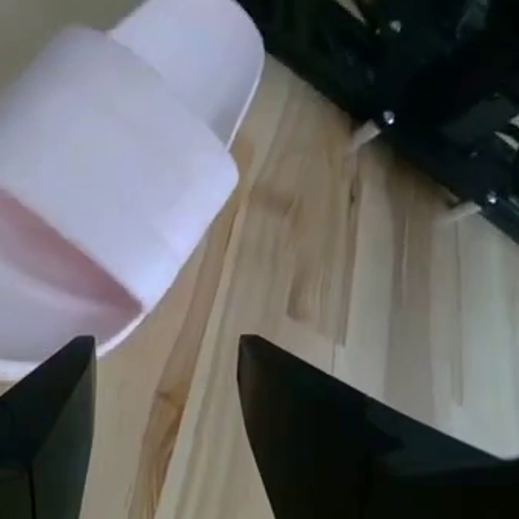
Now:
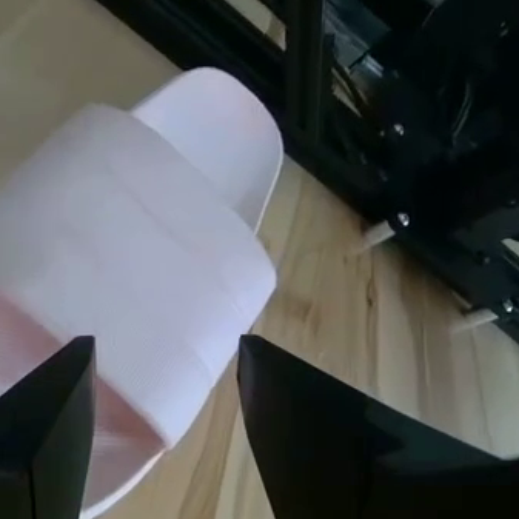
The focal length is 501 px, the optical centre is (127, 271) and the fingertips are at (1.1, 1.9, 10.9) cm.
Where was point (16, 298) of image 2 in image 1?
[17, 195]
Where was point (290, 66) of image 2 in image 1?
out of view
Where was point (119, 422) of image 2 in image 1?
[104, 292]
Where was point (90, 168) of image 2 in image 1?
[68, 85]
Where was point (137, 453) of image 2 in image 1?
[121, 317]
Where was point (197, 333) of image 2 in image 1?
[169, 225]
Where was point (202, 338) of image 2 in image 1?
[173, 229]
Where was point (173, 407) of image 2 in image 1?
[149, 282]
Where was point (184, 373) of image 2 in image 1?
[157, 256]
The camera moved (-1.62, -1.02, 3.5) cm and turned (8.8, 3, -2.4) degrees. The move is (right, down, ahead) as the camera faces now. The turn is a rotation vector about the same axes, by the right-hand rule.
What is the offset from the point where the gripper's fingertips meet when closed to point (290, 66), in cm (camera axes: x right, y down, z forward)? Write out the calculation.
Same point in image 1: out of view, so can't triangulate
Depth ≈ 26.6 cm
Right of the camera = (x - centre x) · depth / focal length = (290 - 127) · 26.6 / 501 = 8.7 cm
Down from the camera = (y - centre y) · depth / focal length = (66 - 271) · 26.6 / 501 = -10.9 cm
From the fingertips = (right, down, depth) - fingertips = (8.7, -10.9, 26.6) - (1.1, 1.9, 10.9) = (7.6, -12.8, 15.7) cm
Between the fingers? no
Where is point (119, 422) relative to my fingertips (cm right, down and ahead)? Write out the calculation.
Same point in image 1: (104, 292)
Lens distortion: small
Without the rotation = (104, 292) rotated by (-8.8, -3, 2.4) degrees = (74, 369)
Shift in y = 369 - 422 = -53 px
Pixels from centre = 369 - 271 = 98 px
Depth = (focal length · move down - pixels from centre · move ahead) / shift = (501 · (-1.02) - 98 · 3.5) / (-53) = (-511.02 - 343) / (-53) = -854.02 / (-53) = 16.1 cm
Right of the camera = (x - centre x) · depth / focal length = (119 - 127) · 16.1 / 501 = -0.3 cm
Down from the camera = (y - centre y) · depth / focal length = (422 - 271) · 16.1 / 501 = 4.9 cm
From the fingertips = (right, down, depth) - fingertips = (-0.3, 4.9, 16.1) - (1.1, 1.9, 10.9) = (-1.4, 3.0, 5.2) cm
Between the fingers? no
